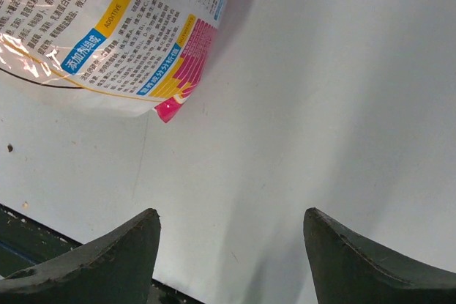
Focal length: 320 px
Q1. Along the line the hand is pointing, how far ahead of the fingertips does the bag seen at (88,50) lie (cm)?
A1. The bag seen at (88,50) is 9.4 cm ahead.

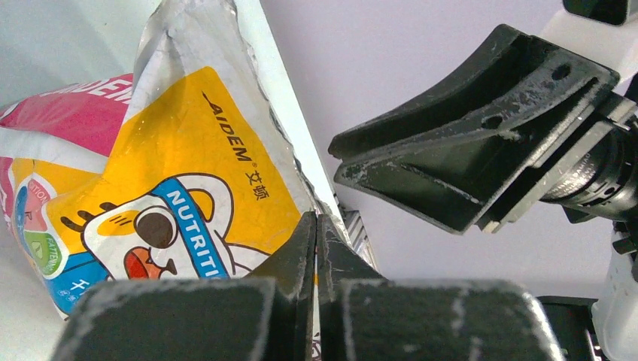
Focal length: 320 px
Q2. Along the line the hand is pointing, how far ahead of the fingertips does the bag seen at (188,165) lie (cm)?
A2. The bag seen at (188,165) is 3.1 cm ahead.

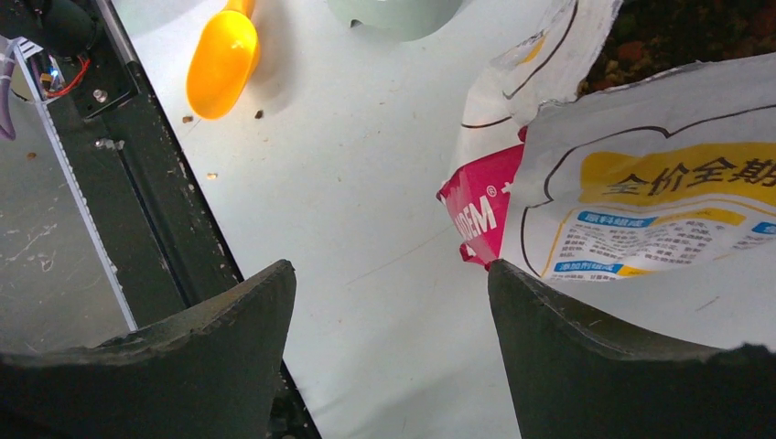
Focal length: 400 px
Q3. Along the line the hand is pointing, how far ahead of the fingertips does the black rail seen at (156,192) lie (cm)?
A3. The black rail seen at (156,192) is 22.0 cm ahead.

